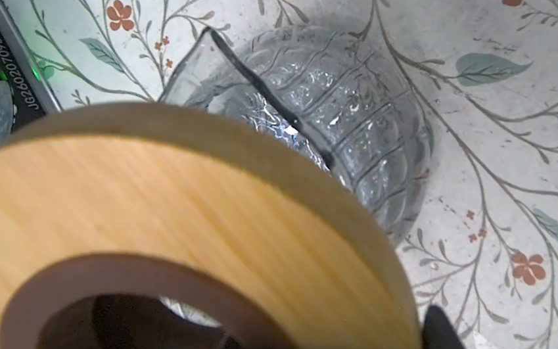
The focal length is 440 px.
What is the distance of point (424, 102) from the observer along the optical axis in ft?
0.65

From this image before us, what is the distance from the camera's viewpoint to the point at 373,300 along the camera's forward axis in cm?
7.6

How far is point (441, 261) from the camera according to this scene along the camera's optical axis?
216mm

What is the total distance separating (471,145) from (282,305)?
0.486 ft

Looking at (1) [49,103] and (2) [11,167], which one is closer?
(2) [11,167]

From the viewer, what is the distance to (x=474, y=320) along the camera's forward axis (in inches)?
8.61

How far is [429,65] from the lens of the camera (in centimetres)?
19.1

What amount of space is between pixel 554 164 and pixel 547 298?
0.195ft

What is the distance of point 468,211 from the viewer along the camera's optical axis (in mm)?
204

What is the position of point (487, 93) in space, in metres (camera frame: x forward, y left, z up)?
(0.186, -0.094, 0.034)

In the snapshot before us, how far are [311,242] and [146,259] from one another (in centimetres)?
2.8

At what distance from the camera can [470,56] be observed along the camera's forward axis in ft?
0.60

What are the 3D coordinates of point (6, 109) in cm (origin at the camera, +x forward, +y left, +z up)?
(26.7, 14.7, 3.7)

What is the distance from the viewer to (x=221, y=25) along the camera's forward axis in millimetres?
222

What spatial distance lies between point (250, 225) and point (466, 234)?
0.17 metres

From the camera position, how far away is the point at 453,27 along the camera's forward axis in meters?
0.18

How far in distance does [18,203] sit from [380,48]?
0.513 ft

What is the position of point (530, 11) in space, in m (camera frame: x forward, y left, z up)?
(0.169, -0.109, 0.065)

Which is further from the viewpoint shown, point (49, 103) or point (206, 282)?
point (49, 103)

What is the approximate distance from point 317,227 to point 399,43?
0.15m
